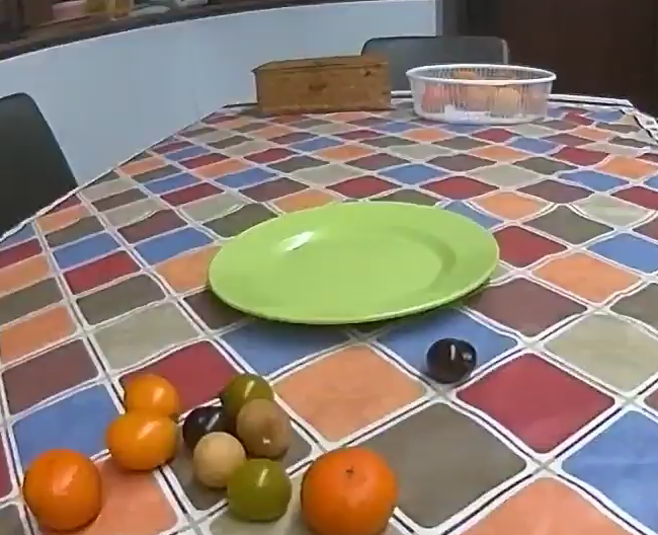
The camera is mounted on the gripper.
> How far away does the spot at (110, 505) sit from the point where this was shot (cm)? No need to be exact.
28
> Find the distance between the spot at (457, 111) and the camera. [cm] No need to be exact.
101
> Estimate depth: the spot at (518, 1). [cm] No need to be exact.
232
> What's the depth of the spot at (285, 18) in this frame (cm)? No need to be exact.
211
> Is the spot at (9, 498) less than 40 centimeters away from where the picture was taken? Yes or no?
yes
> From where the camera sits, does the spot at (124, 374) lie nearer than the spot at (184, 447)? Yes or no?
no
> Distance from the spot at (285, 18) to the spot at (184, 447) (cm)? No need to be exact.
205
